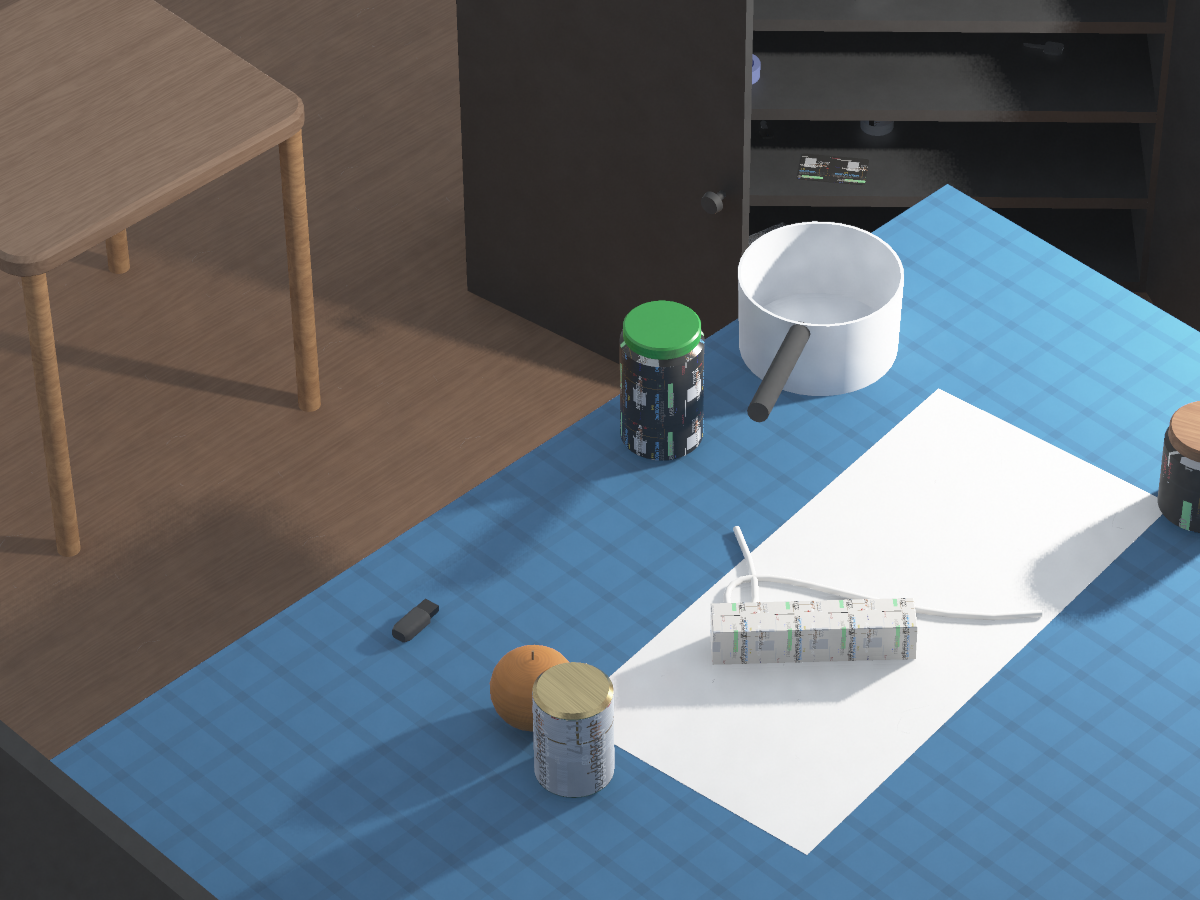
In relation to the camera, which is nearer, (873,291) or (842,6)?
(873,291)

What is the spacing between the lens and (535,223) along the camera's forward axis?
5.085m

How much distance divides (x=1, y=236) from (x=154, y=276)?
2.235 feet

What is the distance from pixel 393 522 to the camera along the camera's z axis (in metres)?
4.922

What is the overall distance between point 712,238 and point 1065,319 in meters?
0.732

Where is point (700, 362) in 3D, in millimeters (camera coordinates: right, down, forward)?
(100, -87, 4036)

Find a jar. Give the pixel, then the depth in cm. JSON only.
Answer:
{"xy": [661, 380], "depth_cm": 402.0}

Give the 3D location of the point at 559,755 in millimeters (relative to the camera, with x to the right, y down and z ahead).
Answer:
(-37, 278, 3711)

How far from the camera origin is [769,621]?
151.99 inches

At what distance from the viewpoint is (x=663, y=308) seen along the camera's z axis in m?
4.045

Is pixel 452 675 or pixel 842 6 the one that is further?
pixel 842 6

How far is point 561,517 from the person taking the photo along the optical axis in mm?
4036

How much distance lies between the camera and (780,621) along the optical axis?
3.860 m

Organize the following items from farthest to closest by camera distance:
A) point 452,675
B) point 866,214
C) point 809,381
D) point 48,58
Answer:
point 866,214 → point 48,58 → point 809,381 → point 452,675

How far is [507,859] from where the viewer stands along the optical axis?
145.42 inches

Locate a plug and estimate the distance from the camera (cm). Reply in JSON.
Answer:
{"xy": [414, 621], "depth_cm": 390.6}

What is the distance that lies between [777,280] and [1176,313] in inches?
40.70

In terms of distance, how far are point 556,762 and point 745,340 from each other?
643 millimetres

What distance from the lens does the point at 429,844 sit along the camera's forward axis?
370.8cm
